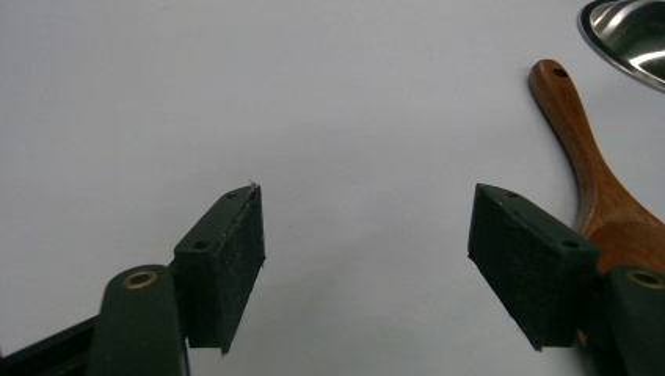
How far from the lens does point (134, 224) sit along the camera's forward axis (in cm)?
14.5

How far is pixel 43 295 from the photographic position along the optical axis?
0.12 m

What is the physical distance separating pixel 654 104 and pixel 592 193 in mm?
123

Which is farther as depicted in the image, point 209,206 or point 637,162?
point 637,162

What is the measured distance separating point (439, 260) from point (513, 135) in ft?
0.32

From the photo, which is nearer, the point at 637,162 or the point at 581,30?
the point at 637,162

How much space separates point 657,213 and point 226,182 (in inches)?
8.53

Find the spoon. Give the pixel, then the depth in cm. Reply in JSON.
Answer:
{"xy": [603, 195], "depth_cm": 16.0}

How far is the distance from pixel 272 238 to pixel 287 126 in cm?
6.8

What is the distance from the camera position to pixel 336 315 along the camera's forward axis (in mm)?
130

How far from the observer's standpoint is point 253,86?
202 mm

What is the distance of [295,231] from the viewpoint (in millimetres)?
149

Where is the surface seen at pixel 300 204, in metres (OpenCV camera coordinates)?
(-0.014, 0.008, 0.157)

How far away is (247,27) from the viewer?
237 mm

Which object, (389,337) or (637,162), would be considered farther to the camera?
(637,162)

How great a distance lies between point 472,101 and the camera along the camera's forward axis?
21.0cm

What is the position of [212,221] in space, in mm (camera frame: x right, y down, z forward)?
(-28, 8, 79)

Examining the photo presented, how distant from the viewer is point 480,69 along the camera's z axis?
0.23 metres
